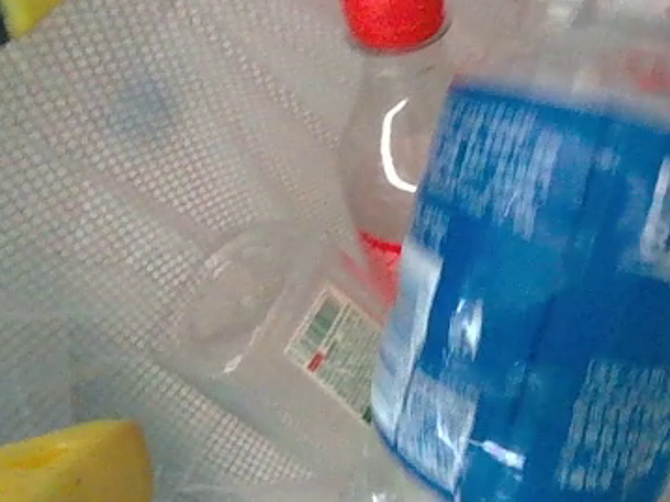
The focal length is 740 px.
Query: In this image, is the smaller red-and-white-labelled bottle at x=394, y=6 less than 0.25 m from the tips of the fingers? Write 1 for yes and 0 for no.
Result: 1
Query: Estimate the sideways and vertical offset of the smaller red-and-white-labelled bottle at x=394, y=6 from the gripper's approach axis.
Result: 0.016 m left, 0.028 m up
